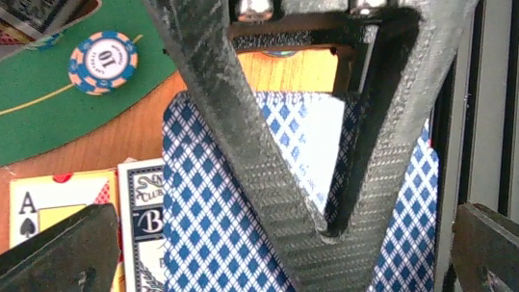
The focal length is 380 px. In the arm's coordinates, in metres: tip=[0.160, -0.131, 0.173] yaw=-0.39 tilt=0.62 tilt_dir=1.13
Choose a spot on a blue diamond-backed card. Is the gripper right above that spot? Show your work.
Blue diamond-backed card: pixel (223, 274)
Spot straight below the gripper: (286, 229)
Error right in the picture ≈ -0.014 m
Error up in the picture ≈ -0.008 m
Picture right, in the arm's axes = (cos(yaw), sin(yaw)) = (cos(-0.39), sin(-0.39)) = (0.925, -0.380)
Picture up, in the arm's axes = (-sin(yaw), cos(yaw)) = (0.380, 0.925)
Move = error right · picture right + error up · picture up = -0.014 · (0.925, -0.380) + (-0.008) · (0.380, 0.925) = (-0.016, -0.002) m
New position = tip + move = (0.160, -0.131) + (-0.016, -0.002) = (0.144, -0.133) m
Length of the move = √((-0.016)² + (-0.002)²) = 0.016 m
Lined up (within 0.02 m)? 0.016 < 0.02, so yes
